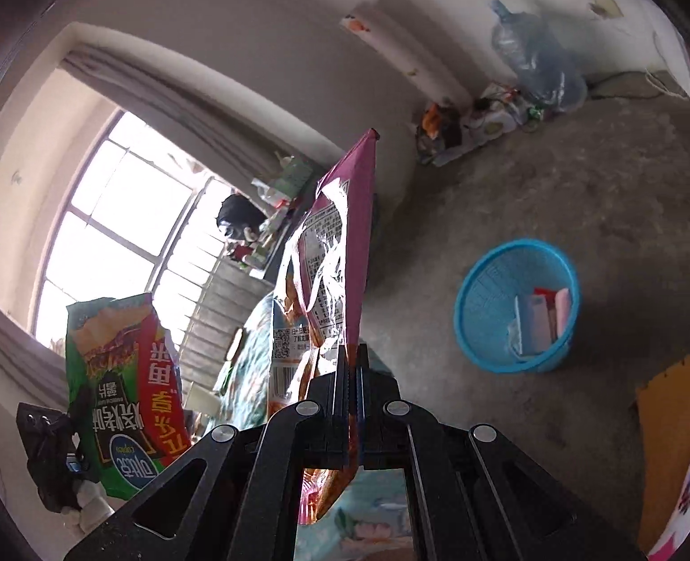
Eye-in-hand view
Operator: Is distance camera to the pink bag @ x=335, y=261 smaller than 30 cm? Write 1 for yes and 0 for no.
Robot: 1
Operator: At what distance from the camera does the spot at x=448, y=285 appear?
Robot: 84 cm.
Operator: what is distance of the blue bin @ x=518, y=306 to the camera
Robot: 51 cm.
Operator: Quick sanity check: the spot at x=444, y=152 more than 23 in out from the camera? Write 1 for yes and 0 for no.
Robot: 1
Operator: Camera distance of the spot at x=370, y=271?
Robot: 125 cm.
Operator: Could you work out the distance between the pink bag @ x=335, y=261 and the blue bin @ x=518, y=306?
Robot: 55 cm.
